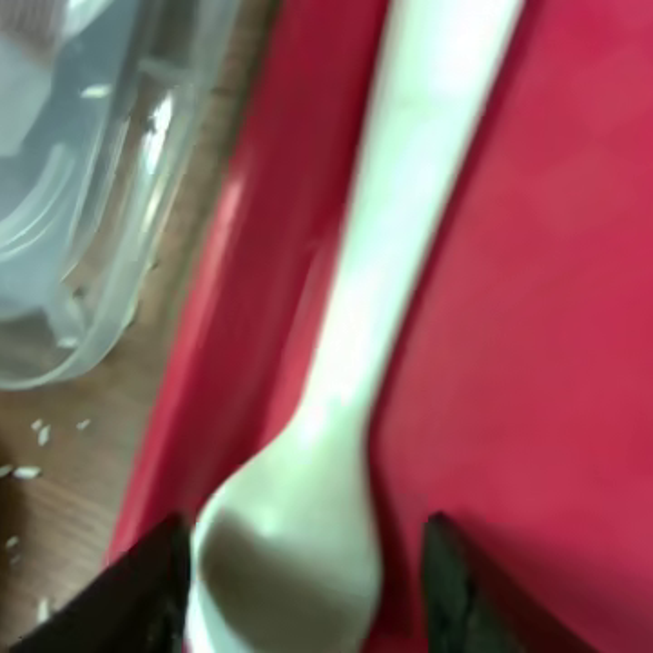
Compared with the fingertips, the white plastic spoon sits off to the side by 0.003 meters to the left.
